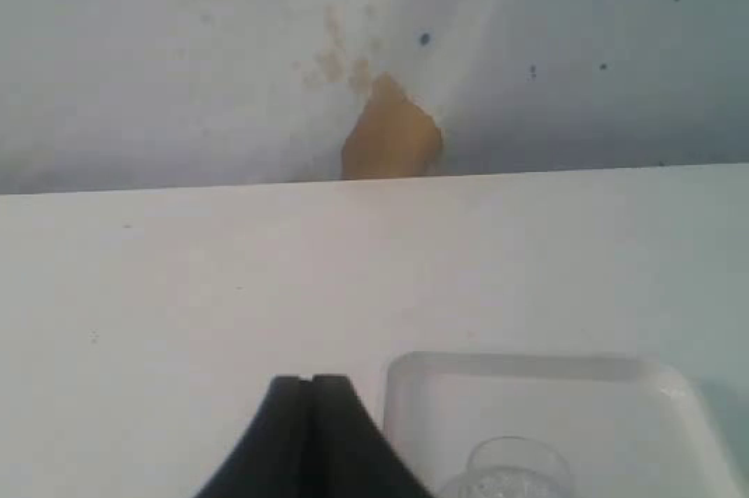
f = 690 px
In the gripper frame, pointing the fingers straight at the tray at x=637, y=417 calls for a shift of 0.186 metres right and 0.160 metres down.
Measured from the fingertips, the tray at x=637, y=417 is 0.331 metres away.
